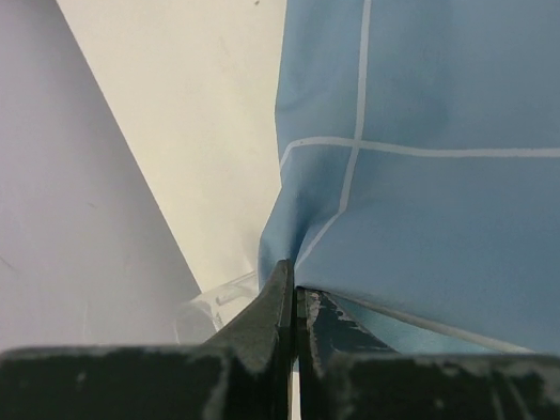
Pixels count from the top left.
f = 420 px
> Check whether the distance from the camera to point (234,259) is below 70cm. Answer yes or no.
Yes.
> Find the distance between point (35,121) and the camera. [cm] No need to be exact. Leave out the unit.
47
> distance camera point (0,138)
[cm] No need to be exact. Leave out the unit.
44
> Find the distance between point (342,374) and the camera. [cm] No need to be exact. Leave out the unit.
3
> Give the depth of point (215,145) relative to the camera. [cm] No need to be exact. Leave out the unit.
35
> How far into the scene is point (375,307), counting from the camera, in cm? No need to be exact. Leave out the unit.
13
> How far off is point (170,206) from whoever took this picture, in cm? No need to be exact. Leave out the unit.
44
